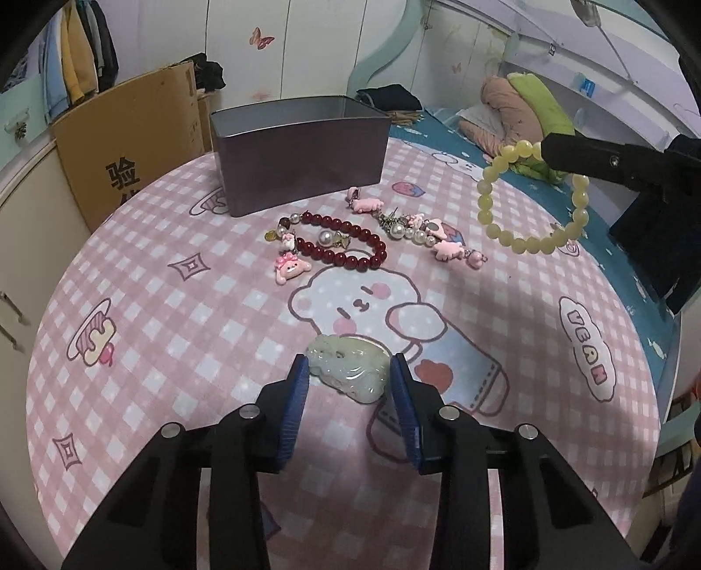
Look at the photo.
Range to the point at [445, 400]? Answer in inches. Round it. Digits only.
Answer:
5
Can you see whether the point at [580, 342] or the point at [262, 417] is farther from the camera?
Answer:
point at [580, 342]
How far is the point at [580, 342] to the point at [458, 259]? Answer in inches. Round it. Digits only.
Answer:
5
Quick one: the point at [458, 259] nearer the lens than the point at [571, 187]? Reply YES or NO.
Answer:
YES.
